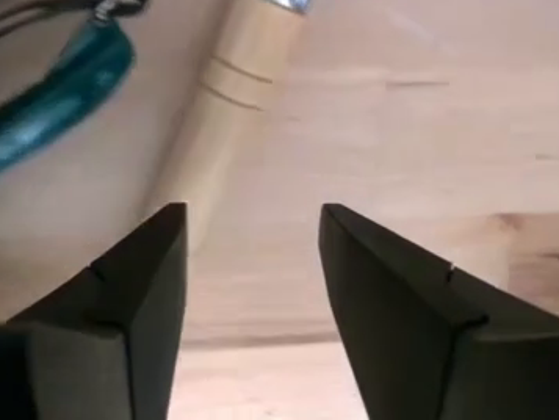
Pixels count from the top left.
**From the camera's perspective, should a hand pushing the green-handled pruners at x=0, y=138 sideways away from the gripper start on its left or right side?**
right

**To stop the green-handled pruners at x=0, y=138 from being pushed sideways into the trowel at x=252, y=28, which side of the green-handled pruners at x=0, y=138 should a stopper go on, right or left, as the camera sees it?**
right

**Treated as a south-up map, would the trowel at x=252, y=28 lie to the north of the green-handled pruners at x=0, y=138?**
no

